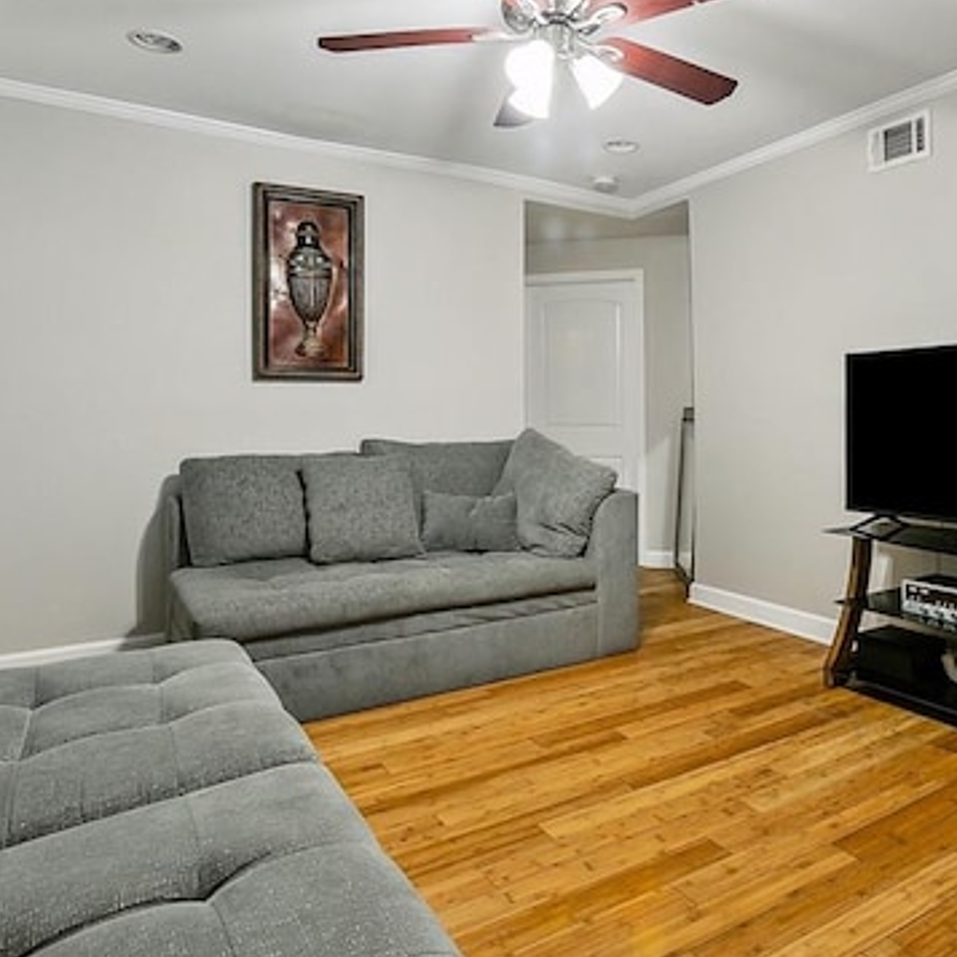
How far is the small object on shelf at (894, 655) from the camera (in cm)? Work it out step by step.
Opposite edges: (854, 651), (942, 657)
Actual size ≈ 34.7 cm
Size in pixels = √((942 − 854)² + (657 − 651)²) = 88 px
Focal length ≈ 780 px
Depth = focal length × actual size ÷ size in pixels = 780 × 34.7 ÷ 88 = 307.6 cm
